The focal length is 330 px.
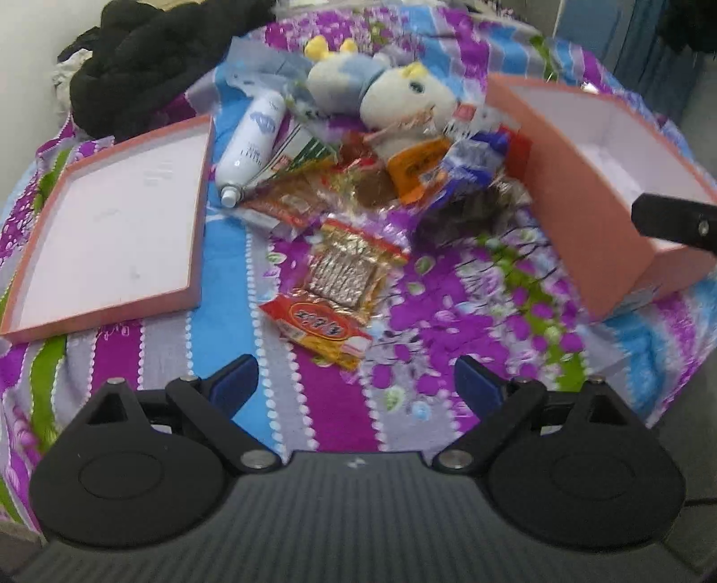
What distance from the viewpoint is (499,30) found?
0.602 meters

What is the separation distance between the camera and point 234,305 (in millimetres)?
299

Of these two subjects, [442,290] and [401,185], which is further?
[401,185]

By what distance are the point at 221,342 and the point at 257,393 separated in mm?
59

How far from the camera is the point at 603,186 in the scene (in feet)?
0.792

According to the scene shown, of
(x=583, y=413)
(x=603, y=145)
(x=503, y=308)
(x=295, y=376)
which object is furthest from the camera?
(x=603, y=145)

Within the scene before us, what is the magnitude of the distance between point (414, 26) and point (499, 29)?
0.763 ft

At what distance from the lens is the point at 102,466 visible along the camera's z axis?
4.5 cm

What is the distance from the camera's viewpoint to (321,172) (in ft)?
1.263

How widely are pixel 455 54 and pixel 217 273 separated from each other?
26.03 inches

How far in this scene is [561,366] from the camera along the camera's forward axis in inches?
10.13

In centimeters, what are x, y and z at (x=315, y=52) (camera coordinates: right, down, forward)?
(-6.3, -34.4, 41.5)

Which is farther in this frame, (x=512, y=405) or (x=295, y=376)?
(x=295, y=376)

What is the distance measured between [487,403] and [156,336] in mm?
294

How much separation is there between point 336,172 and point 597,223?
0.302 meters

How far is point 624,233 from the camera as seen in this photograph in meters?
0.226

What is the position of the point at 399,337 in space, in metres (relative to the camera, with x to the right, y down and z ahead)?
(0.036, 0.048, 0.287)

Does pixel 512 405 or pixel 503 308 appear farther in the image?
pixel 503 308

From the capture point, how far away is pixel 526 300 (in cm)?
29.7

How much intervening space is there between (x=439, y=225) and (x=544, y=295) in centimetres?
13.4

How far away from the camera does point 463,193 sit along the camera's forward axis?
1.026 ft

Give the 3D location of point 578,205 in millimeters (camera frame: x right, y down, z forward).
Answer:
(226, -78, 284)

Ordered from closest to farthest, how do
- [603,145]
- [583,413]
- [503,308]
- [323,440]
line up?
[583,413]
[323,440]
[503,308]
[603,145]
